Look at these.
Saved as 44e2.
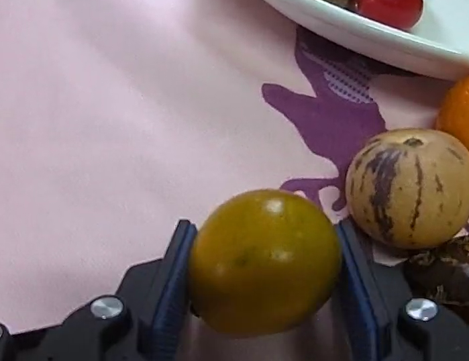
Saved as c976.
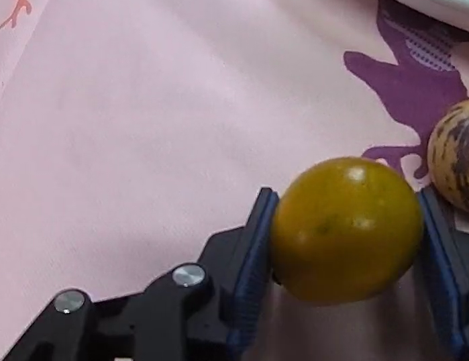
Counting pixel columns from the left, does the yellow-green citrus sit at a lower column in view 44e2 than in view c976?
yes
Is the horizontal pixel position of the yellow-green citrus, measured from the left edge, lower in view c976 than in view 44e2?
no
